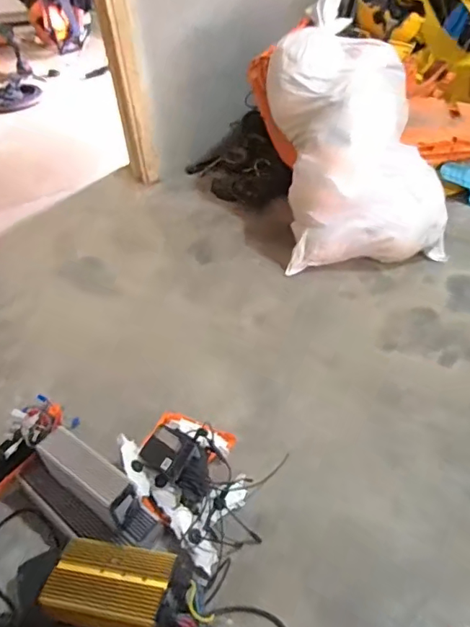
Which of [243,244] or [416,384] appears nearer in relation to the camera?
[416,384]

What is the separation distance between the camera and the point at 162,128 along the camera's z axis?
1939mm

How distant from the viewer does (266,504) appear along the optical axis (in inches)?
41.44

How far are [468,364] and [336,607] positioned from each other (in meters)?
0.706

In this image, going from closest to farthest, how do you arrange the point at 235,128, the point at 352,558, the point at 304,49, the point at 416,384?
the point at 352,558, the point at 416,384, the point at 304,49, the point at 235,128

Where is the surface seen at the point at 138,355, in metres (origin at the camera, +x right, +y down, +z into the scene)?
(-0.277, 0.120, 1.389)

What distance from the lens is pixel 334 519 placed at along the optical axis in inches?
40.37

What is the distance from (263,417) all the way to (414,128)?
1336 millimetres

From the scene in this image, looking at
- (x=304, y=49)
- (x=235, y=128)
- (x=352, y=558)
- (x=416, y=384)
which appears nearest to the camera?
(x=352, y=558)

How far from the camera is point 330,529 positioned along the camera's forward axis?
1.016m

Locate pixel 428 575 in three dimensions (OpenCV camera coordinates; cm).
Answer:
(37.2, 50.2, 94.0)

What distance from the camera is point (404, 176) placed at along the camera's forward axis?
1.423 m

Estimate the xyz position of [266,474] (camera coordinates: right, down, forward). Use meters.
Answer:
(0.074, 0.380, 1.151)

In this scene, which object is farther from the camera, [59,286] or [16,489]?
[59,286]

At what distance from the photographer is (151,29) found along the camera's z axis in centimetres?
166.8

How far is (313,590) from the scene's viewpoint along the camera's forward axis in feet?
3.137

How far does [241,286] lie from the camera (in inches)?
62.45

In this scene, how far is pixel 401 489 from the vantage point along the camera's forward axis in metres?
1.044

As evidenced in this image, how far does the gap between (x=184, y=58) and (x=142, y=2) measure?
0.276 meters

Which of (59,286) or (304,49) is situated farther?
(59,286)

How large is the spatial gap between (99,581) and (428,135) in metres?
1.845

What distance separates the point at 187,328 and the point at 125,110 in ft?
3.201

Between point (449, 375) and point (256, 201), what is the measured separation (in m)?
1.069
